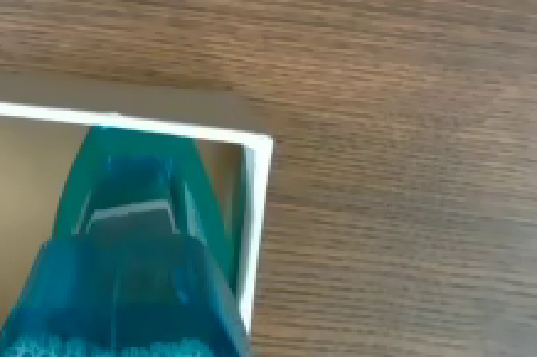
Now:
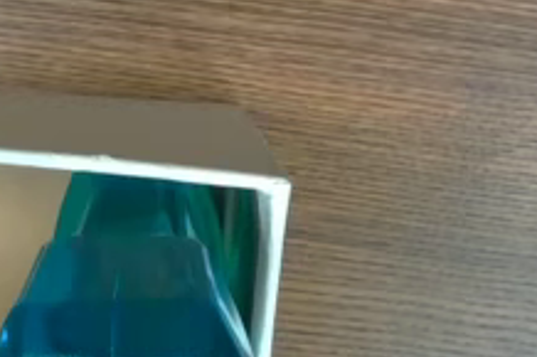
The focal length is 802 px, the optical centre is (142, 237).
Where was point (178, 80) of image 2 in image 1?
[174, 55]
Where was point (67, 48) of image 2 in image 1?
[73, 26]
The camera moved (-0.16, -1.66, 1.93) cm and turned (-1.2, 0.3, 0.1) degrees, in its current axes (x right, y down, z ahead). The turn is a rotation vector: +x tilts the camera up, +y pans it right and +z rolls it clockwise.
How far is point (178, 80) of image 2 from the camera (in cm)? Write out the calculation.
Same point in image 1: (174, 55)
Lens distortion: small
With the camera's turn undone = (174, 55) rotated by (1.2, -0.3, -0.1) degrees = (170, 37)
Disparity in y = 37 − 80 = -43 px
Pixels from centre = 37 − 237 = -200 px
Depth = (focal length × move down − pixels from centre × move ahead) / disparity = (802 × (-1.66) − (-200) × 1.93) / (-43) = (-1331.32 − (-386)) / (-43) = -945.32 / (-43) = 22.0 cm
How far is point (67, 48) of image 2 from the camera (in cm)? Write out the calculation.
Same point in image 1: (73, 26)
Lens distortion: small
With the camera's turn undone = (73, 26) rotated by (1.2, -0.3, -0.1) degrees = (68, 8)
Disparity in y = 8 − 48 = -40 px
Pixels from centre = 8 − 237 = -229 px
Depth = (focal length × move down − pixels from centre × move ahead) / disparity = (802 × (-1.66) − (-229) × 1.93) / (-40) = (-1331.32 − (-441.97)) / (-40) = -889.35 / (-40) = 22.2 cm
